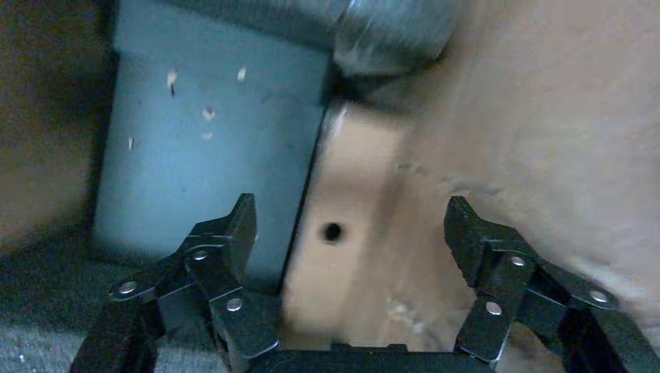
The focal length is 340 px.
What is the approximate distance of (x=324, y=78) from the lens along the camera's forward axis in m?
0.26

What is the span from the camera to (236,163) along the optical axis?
0.912 ft

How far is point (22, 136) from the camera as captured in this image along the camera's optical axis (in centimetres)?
23.9

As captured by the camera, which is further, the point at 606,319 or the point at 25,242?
the point at 25,242

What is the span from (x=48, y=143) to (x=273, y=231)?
0.19 m

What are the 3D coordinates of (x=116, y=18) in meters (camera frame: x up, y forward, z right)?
(0.118, 0.231, -0.148)

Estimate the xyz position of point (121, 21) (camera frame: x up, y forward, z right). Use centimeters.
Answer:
(11.7, 23.1, -14.5)

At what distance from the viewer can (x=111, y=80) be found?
10.28 inches

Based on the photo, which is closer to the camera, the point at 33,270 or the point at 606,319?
the point at 606,319

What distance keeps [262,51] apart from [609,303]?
0.24 meters

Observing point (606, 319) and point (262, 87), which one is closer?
point (606, 319)

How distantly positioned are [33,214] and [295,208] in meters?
0.20

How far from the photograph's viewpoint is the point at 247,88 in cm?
26.4

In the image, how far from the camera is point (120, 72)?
0.26 metres

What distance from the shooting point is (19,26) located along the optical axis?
0.720 ft

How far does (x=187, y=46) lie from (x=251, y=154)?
3.55 inches

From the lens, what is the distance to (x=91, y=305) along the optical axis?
226 mm
